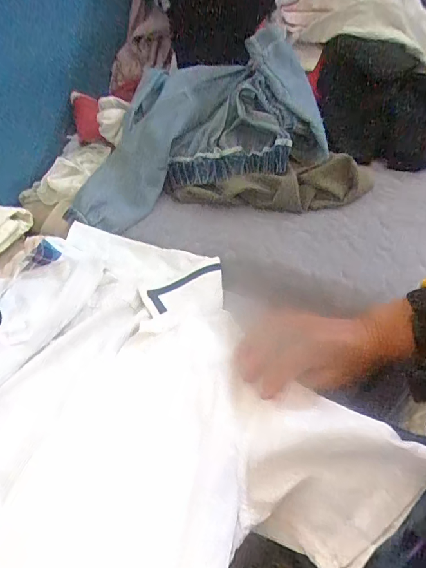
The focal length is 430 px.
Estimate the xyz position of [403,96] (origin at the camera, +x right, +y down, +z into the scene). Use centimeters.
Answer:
(38.7, -38.0, 87.7)

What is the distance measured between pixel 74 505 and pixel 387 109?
3.110 feet

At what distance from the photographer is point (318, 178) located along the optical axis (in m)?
0.640

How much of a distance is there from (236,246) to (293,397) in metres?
0.243

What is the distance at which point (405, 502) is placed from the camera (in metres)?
0.329

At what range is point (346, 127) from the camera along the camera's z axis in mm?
1078

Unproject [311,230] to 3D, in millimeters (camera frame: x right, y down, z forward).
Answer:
(137, -74, 600)

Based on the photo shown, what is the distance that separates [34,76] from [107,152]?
194 millimetres

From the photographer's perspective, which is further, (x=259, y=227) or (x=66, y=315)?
(x=259, y=227)

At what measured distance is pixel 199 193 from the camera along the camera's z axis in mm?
662

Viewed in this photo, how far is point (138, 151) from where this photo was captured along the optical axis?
0.687 m

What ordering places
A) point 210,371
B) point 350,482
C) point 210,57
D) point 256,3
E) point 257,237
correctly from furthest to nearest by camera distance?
point 210,57
point 256,3
point 257,237
point 210,371
point 350,482

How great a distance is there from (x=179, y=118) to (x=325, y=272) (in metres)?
0.353

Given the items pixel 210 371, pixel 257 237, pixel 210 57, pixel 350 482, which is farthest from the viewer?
pixel 210 57

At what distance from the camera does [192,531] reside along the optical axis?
347mm

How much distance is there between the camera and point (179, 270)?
571 millimetres

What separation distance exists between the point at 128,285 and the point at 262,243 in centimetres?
19.0

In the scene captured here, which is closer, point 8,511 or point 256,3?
point 8,511

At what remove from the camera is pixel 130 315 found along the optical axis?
19.75 inches

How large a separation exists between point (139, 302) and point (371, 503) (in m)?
0.313

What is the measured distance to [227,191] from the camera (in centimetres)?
65.3

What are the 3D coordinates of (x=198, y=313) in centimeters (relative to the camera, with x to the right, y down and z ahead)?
(-1.7, 3.4, 50.4)
